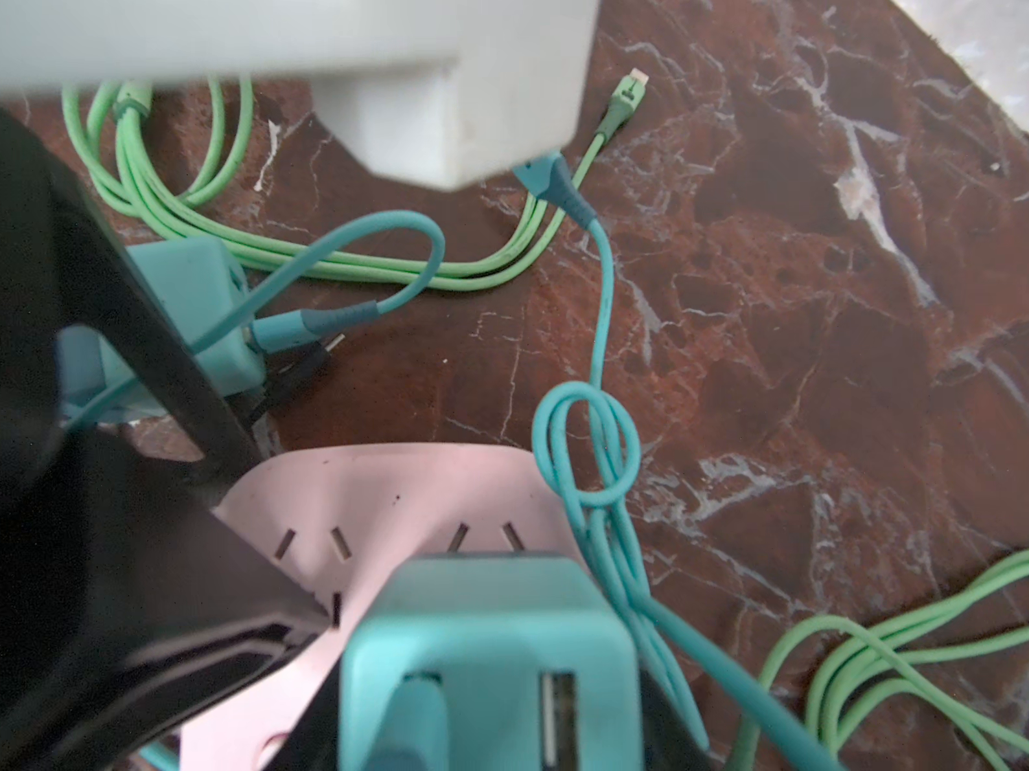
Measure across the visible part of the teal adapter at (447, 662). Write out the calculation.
Real span ≈ 3.9 cm
Opposite edges: (343, 662), (637, 662)
Span in the image = 637 - 343 = 294 px
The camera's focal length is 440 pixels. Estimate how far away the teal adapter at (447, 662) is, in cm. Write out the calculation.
Distance from the camera = focal length * real span / span in the image = 440 * 3.9 / 294 = 5.8 cm
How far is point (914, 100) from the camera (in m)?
0.209
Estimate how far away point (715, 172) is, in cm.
18.5
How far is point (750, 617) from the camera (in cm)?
15.1
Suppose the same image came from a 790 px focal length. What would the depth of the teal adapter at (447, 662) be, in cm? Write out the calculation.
Distance from the camera = focal length * real span / span in the image = 790 * 3.9 / 294 = 10.5 cm
